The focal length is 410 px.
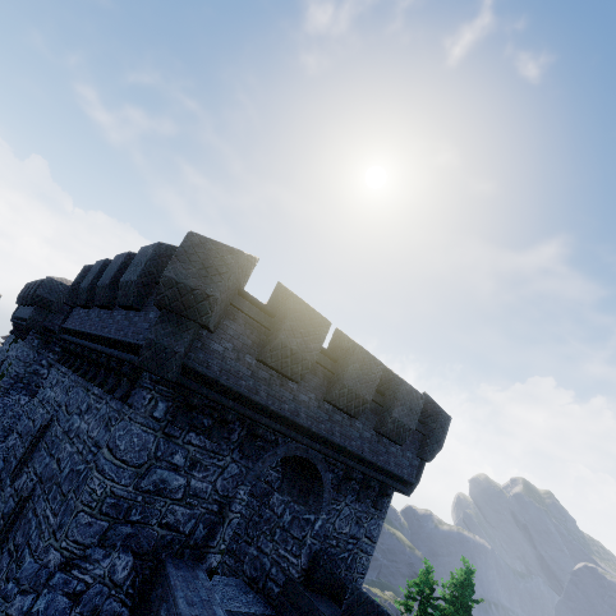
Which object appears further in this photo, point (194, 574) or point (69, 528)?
point (194, 574)

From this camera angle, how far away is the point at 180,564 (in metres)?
8.80

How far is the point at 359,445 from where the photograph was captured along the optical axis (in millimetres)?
12287

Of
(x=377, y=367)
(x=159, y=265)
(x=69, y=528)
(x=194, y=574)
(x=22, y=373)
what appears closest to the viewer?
(x=69, y=528)

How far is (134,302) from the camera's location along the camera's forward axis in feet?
33.6

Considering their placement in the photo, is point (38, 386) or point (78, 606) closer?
point (78, 606)

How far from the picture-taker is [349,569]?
502 inches

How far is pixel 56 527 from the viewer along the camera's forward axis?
8.29 meters

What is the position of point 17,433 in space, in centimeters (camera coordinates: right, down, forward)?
(-1039, 455, 1437)

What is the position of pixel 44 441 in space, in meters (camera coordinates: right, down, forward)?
(-7.77, 3.97, 11.83)

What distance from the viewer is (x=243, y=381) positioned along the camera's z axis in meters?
9.64

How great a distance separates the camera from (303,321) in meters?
10.1

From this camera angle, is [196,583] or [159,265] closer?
[196,583]

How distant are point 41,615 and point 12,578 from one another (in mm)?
2082

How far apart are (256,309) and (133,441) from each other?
13.0 feet

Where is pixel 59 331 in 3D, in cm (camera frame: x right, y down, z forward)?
(-986, 100, 1614)

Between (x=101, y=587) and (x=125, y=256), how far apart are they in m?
8.63

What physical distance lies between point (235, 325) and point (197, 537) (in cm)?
509

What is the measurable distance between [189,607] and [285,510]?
5.96 meters

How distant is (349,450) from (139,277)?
24.8 feet

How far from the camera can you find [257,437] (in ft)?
33.7

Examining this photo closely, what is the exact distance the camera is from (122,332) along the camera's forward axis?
413 inches

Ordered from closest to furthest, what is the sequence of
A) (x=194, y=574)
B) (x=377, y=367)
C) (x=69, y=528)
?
1. (x=69, y=528)
2. (x=194, y=574)
3. (x=377, y=367)
